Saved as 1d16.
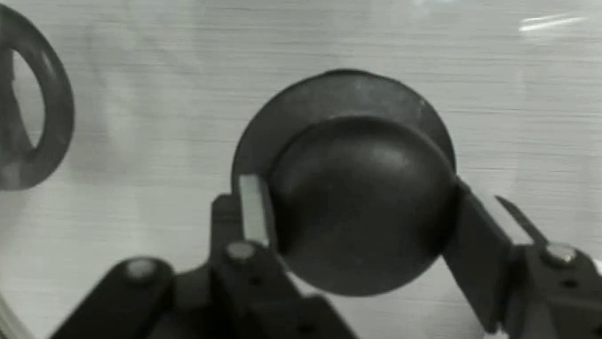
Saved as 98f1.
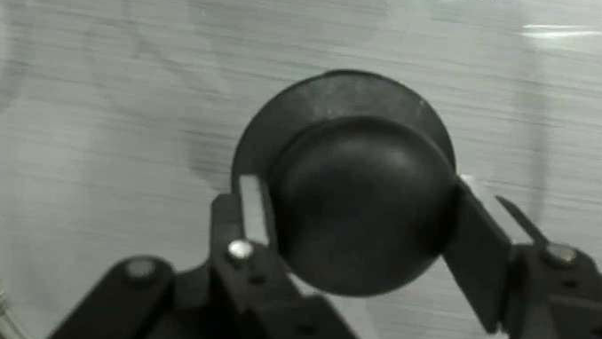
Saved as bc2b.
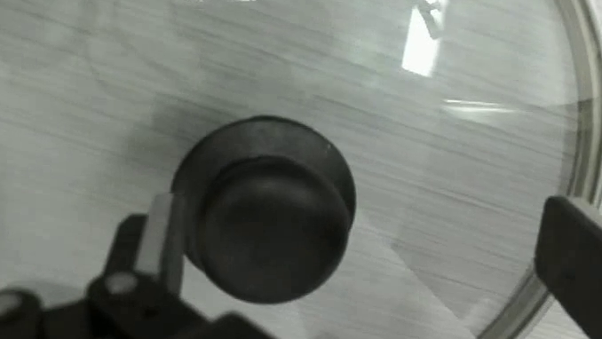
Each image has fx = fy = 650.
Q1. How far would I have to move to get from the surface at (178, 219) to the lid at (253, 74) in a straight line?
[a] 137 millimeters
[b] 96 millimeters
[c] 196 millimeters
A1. b

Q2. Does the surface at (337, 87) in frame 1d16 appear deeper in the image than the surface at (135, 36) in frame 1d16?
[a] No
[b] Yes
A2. a

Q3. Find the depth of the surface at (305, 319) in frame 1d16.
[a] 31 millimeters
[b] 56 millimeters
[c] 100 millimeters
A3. c

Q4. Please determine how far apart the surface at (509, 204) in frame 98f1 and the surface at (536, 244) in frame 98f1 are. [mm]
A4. 23 millimeters.

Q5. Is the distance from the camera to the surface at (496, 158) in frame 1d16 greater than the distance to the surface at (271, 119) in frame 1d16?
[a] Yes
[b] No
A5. a

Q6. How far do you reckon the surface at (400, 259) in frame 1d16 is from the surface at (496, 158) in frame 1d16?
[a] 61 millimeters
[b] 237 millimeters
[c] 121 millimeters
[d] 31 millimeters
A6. b

